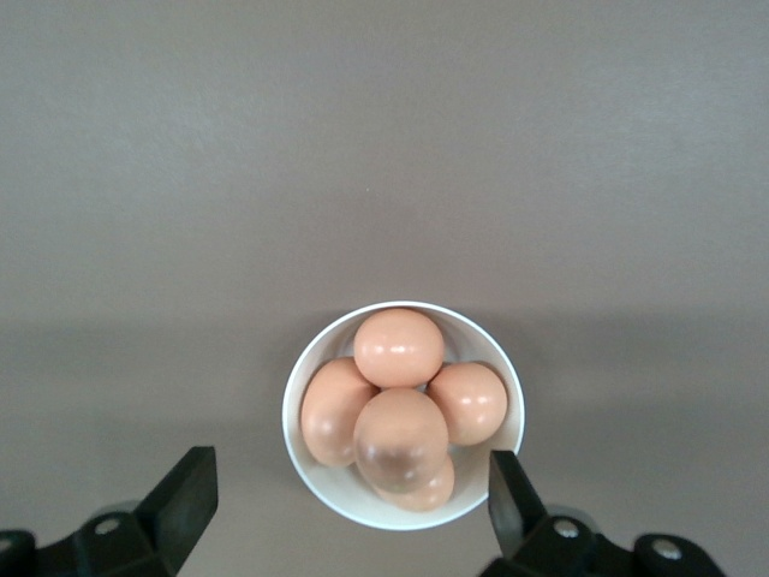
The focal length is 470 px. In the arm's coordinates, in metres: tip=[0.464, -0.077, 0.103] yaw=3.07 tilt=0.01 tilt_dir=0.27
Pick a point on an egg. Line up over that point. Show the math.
Egg: at (469, 391)
Where the gripper would land: (362, 413)
Offset right in the image ≈ 0.050 m
Offset up in the image ≈ 0.005 m
Image right, in the arm's axes = (cos(yaw), sin(yaw)) = (cos(3.07), sin(3.07)) = (-0.997, 0.072)
Image up, in the arm's axes = (-sin(yaw), cos(yaw)) = (-0.072, -0.997)
Move = offset right × image right + offset up × image up = 0.050 × (-0.997, 0.072) + 0.005 × (-0.072, -0.997) = (-0.050, -0.001) m
New position = tip + move = (0.464, -0.077) + (-0.050, -0.001) = (0.414, -0.078) m
Length of the move = √((-0.050)² + (-0.001)²) = 0.050 m
Lined up before moving (within 0.02 m)? 0.050 ≥ 0.02, so no
